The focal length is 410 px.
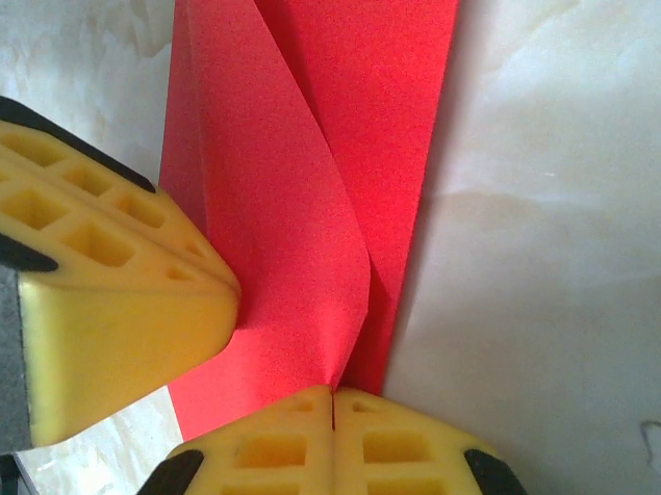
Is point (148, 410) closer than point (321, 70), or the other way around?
point (321, 70)

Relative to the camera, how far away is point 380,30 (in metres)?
0.08

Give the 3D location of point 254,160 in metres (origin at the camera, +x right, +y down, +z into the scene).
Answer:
(-0.018, -0.020, 0.096)

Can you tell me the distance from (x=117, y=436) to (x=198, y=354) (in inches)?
4.97

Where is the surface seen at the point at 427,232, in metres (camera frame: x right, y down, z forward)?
(0.018, -0.003, 0.077)

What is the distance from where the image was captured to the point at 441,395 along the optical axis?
0.08 m

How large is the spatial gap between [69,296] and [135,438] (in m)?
0.13

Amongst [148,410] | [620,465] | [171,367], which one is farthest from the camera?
[148,410]

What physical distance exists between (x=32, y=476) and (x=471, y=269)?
12.69 inches

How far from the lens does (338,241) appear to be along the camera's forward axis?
0.282ft

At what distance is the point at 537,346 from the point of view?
0.218 ft

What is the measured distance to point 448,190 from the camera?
7.4 cm

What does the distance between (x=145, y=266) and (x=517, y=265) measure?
6.5 cm

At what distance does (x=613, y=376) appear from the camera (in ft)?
0.20

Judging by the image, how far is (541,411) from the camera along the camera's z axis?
0.07 metres

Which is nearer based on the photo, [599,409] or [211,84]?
[599,409]

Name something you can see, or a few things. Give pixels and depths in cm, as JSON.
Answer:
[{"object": "paper", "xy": [309, 155], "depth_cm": 8.9}]

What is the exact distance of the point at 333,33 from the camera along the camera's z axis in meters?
0.08
